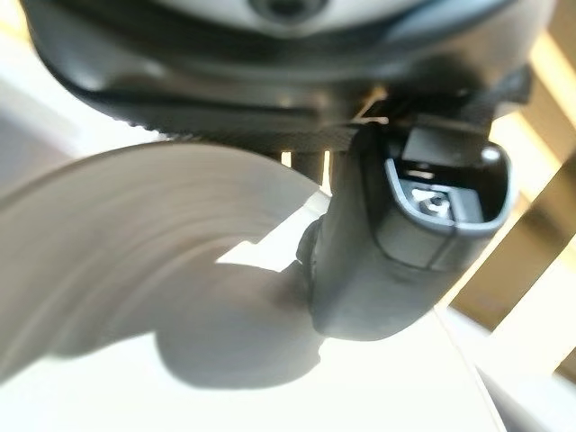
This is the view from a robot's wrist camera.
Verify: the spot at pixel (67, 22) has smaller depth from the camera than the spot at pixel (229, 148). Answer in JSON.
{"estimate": true}
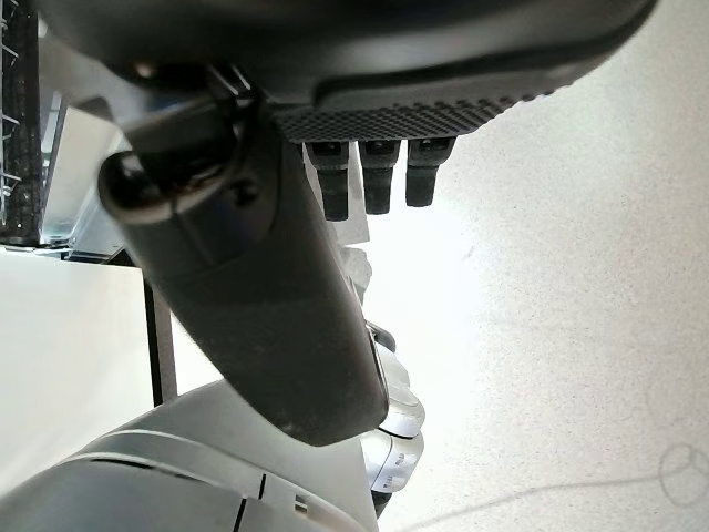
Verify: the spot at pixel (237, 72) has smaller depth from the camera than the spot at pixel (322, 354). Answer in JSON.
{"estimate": true}
